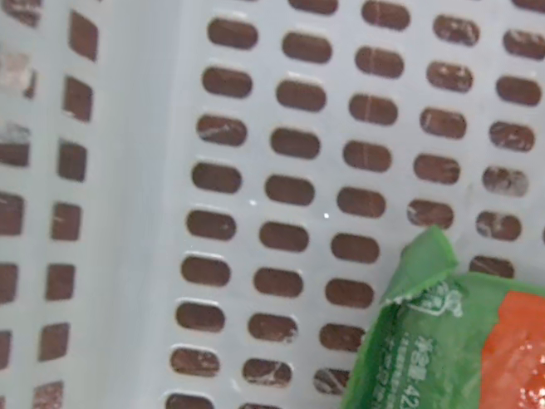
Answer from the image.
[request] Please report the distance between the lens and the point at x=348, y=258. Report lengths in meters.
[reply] The point at x=348, y=258 sits about 0.126 m away.
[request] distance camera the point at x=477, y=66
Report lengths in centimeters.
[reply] The depth is 12.5 cm.
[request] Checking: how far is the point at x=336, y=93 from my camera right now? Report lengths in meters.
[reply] Close to 0.127 m.
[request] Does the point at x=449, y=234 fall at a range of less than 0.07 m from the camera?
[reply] No.
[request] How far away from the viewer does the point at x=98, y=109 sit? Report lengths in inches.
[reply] 5.2 in from the camera.
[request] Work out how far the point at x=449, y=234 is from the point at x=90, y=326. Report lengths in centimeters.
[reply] Straight line: 8.1 cm.
